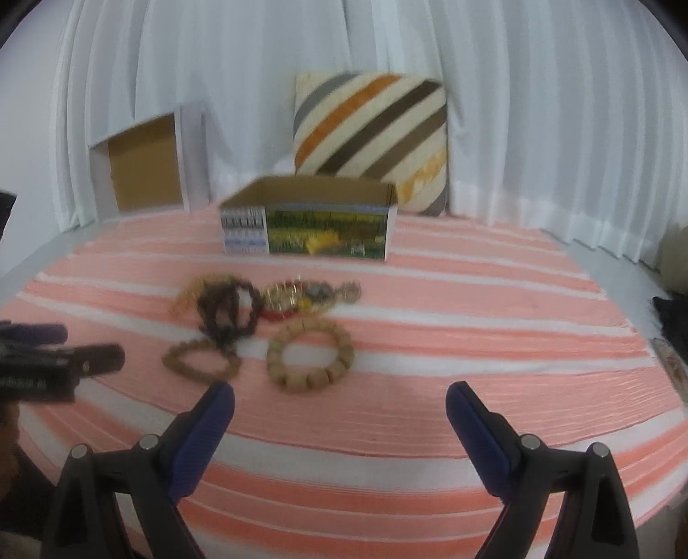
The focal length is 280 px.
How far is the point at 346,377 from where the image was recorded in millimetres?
228

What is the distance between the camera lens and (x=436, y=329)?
11.29 inches

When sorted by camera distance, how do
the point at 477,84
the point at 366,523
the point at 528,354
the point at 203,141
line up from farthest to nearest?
the point at 203,141, the point at 477,84, the point at 528,354, the point at 366,523

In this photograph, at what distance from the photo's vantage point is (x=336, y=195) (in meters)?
0.570

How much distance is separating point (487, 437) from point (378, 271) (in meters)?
0.337

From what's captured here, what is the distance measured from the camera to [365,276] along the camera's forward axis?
38.5 centimetres

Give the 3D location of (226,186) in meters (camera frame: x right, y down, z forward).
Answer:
(-0.342, -0.278, 0.744)

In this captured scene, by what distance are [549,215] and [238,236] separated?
82.5 cm

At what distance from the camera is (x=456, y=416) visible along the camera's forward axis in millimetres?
92

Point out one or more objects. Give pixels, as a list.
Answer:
- tan bead bracelet (311,357)

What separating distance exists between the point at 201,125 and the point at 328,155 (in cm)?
39.7

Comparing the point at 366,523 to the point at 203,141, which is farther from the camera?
the point at 203,141

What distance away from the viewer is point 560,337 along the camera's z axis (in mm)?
272

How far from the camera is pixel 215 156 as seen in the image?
2.319 ft

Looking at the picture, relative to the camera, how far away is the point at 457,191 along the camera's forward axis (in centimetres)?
64.6

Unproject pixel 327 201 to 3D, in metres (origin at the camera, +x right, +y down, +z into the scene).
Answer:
(-0.035, -0.165, 0.579)

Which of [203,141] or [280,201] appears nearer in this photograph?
[280,201]

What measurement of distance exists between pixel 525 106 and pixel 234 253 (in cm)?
77.3
